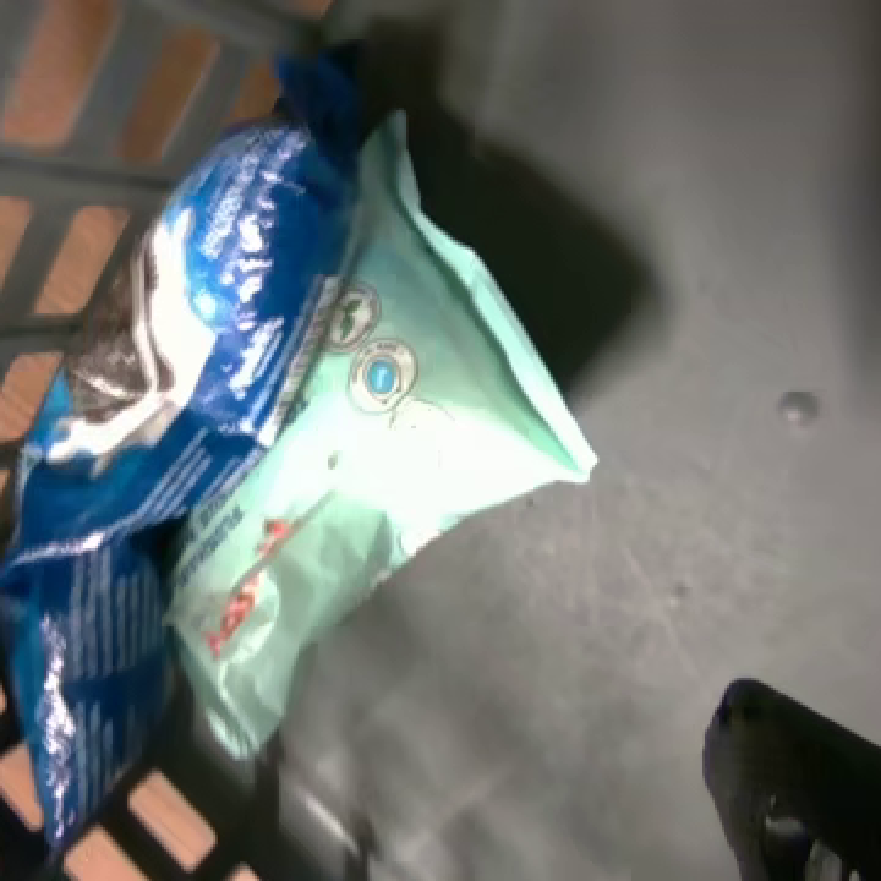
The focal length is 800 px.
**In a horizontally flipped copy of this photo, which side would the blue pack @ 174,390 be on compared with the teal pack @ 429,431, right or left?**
right

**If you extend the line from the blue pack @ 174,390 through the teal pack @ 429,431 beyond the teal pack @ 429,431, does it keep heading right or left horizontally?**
right

